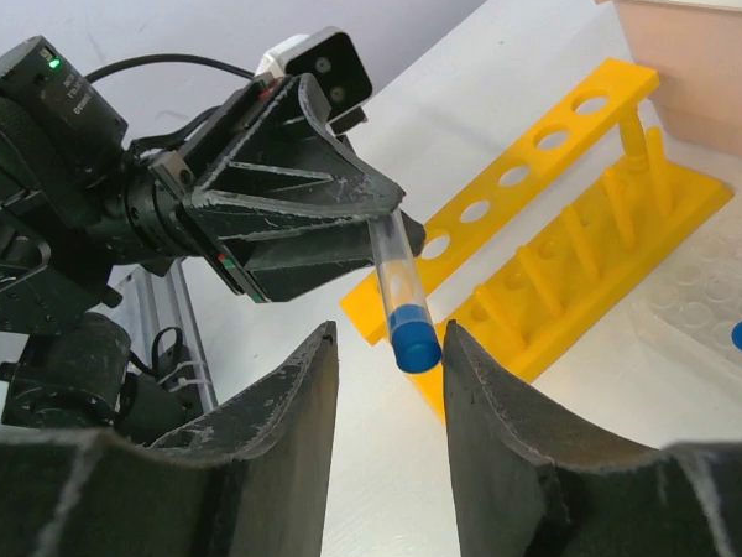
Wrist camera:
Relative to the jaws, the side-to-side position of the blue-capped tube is 0.6 cm to the right.
